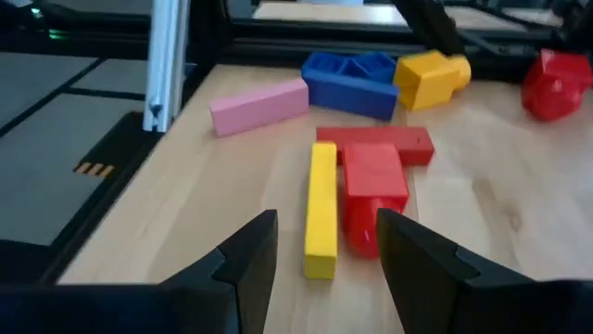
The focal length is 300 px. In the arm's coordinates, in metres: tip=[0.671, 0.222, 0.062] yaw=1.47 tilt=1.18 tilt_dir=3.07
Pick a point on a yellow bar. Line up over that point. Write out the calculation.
Yellow bar: pixel (321, 209)
Going straight down, the gripper lands at: (329, 263)
Offset right in the image ≈ -0.002 m
Offset up in the image ≈ 0.023 m
Image right, in the arm's axes = (cos(yaw), sin(yaw)) = (cos(1.47), sin(1.47)) = (0.101, 0.995)
Image up, in the arm's axes = (-sin(yaw), cos(yaw)) = (-0.995, 0.101)
Move = offset right · image right + offset up · image up = -0.002 · (0.101, 0.995) + 0.023 · (-0.995, 0.101) = (-0.023, 0.000) m
Target = tip + move = (0.671, 0.222) + (-0.023, 0.000) = (0.648, 0.222) m
Length of the move = √((-0.023)² + 0.000²) = 0.023 m
Lined up already (within 0.02 m)? 0.023 ≥ 0.02, so no
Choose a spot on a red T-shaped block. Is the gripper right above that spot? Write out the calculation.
Red T-shaped block: pixel (375, 176)
Going straight down, the gripper lands at: (329, 263)
Offset right in the image ≈ 0.025 m
Offset up in the image ≈ 0.039 m
Image right, in the arm's axes = (cos(yaw), sin(yaw)) = (cos(1.47), sin(1.47)) = (0.101, 0.995)
Image up, in the arm's axes = (-sin(yaw), cos(yaw)) = (-0.995, 0.101)
Move = offset right · image right + offset up · image up = 0.025 · (0.101, 0.995) + 0.039 · (-0.995, 0.101) = (-0.036, 0.029) m
Target = tip + move = (0.671, 0.222) + (-0.036, 0.029) = (0.635, 0.251) m
Length of the move = √((-0.036)² + 0.029²) = 0.046 m
Lined up (within 0.02 m)? 0.046 ≥ 0.02, so no
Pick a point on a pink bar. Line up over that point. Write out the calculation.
Pink bar: pixel (260, 104)
Going straight down, the gripper lands at: (329, 263)
Offset right in the image ≈ -0.041 m
Offset up in the image ≈ 0.124 m
Image right, in the arm's axes = (cos(yaw), sin(yaw)) = (cos(1.47), sin(1.47)) = (0.101, 0.995)
Image up, in the arm's axes = (-sin(yaw), cos(yaw)) = (-0.995, 0.101)
Move = offset right · image right + offset up · image up = -0.041 · (0.101, 0.995) + 0.124 · (-0.995, 0.101) = (-0.128, -0.028) m
Target = tip + move = (0.671, 0.222) + (-0.128, -0.028) = (0.543, 0.194) m
Length of the move = √((-0.128)² + (-0.028)²) = 0.131 m
Lined up already (within 0.02 m)? 0.131 ≥ 0.02, so no
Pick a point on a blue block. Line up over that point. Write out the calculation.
Blue block: pixel (357, 74)
Going straight down, the gripper lands at: (329, 263)
Offset right in the image ≈ 0.034 m
Offset up in the image ≈ 0.163 m
Image right, in the arm's axes = (cos(yaw), sin(yaw)) = (cos(1.47), sin(1.47)) = (0.101, 0.995)
Image up, in the arm's axes = (-sin(yaw), cos(yaw)) = (-0.995, 0.101)
Move = offset right · image right + offset up · image up = 0.034 · (0.101, 0.995) + 0.163 · (-0.995, 0.101) = (-0.159, 0.050) m
Target = tip + move = (0.671, 0.222) + (-0.159, 0.050) = (0.512, 0.272) m
Length of the move = √((-0.159)² + 0.050²) = 0.167 m
Lined up already (within 0.02 m)? 0.167 ≥ 0.02, so no
